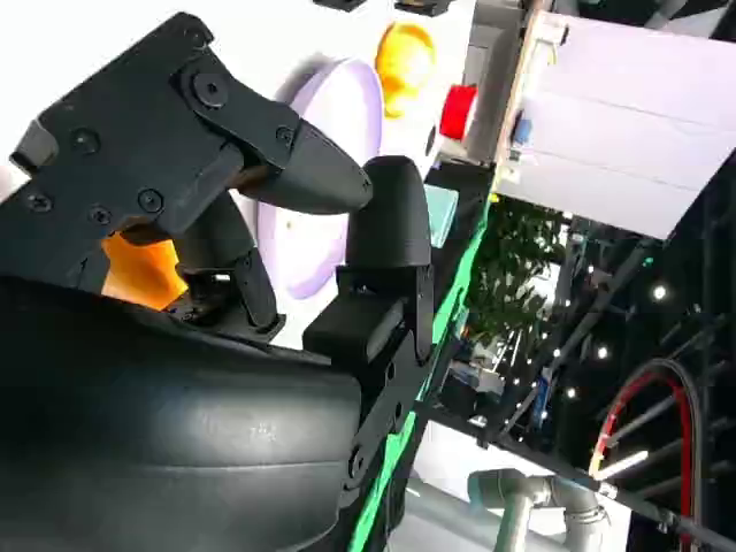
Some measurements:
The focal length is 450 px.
Seen from the camera, point (115, 39) lies at a depth of 17.5 cm.
Comparing point (331, 128) and point (229, 55), the more distant object is point (331, 128).
From the viewpoint of this photo, point (113, 43) is 17.4 cm away.
